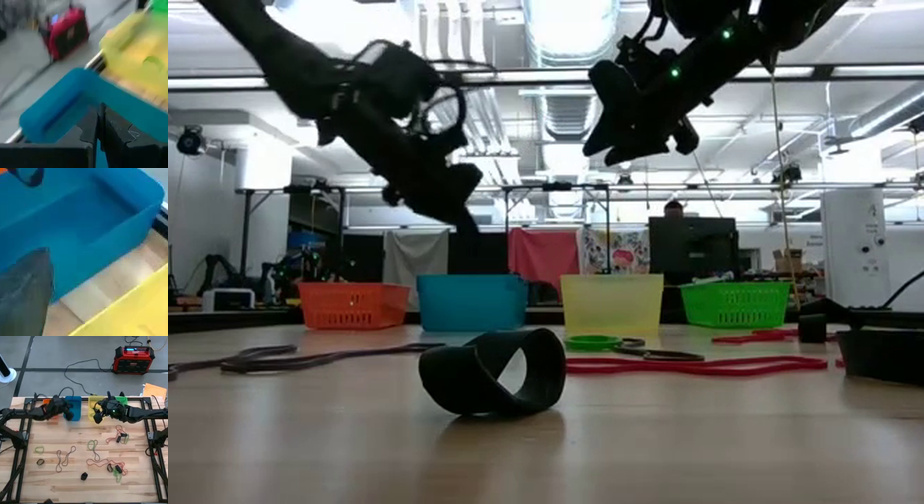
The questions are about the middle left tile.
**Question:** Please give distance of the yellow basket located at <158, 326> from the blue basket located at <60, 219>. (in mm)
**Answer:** 158 mm

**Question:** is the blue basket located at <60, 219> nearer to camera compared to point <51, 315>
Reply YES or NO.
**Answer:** NO

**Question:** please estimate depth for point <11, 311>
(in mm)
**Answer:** 69 mm

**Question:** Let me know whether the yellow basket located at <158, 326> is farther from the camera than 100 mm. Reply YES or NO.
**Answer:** YES

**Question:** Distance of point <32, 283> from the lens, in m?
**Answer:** 0.083 m

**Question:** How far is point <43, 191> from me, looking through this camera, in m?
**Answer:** 0.395 m

